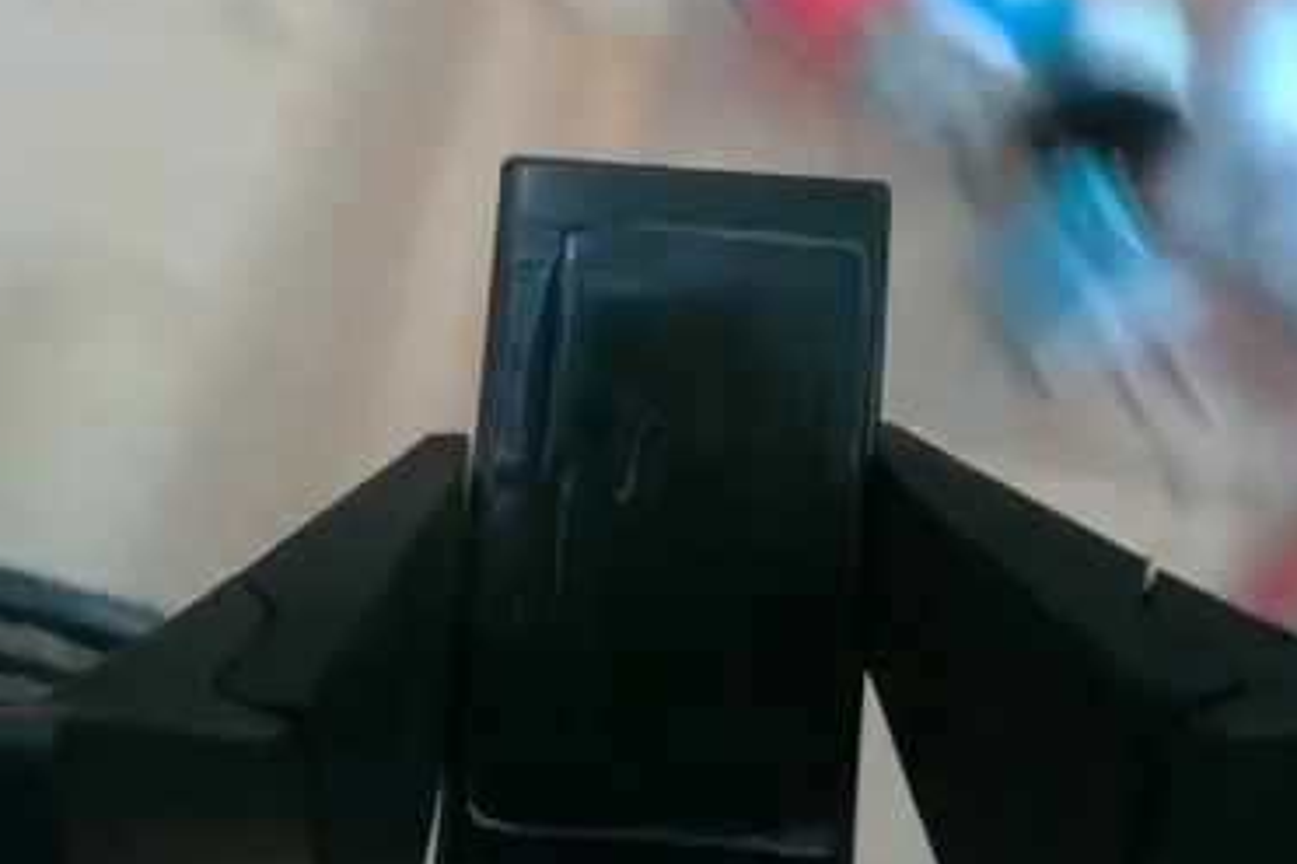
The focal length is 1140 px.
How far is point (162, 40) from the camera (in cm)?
26.6
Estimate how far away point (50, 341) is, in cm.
22.4
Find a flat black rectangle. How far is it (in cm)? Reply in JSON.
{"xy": [662, 522], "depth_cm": 9.4}
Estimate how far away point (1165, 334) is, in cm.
26.1
